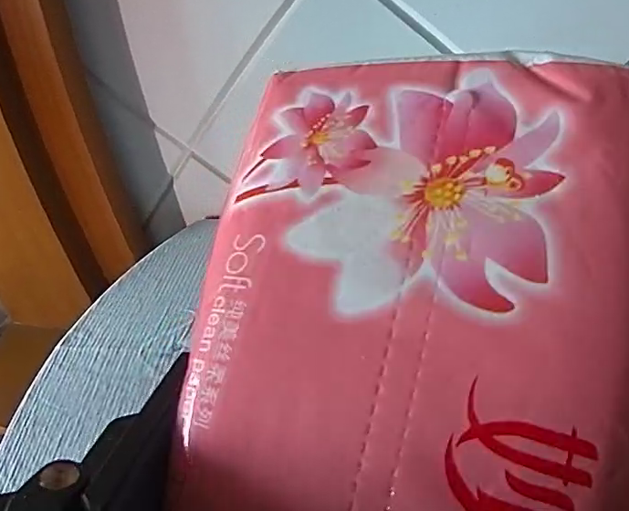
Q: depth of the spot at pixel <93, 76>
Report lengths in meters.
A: 0.897
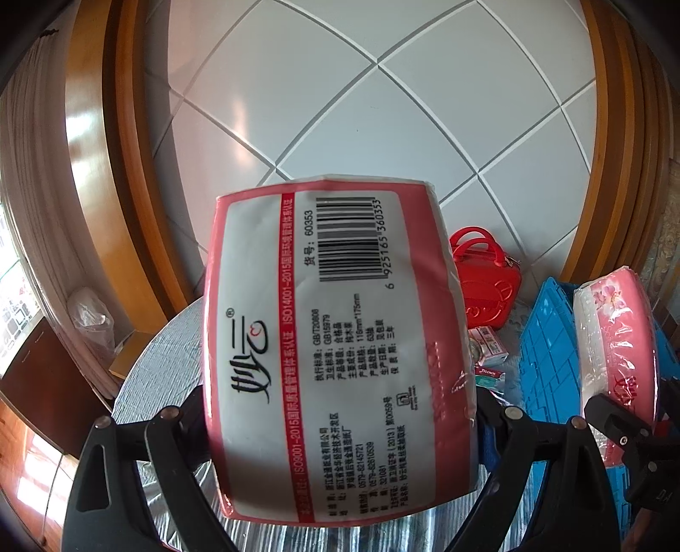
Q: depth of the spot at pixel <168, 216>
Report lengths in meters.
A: 0.810
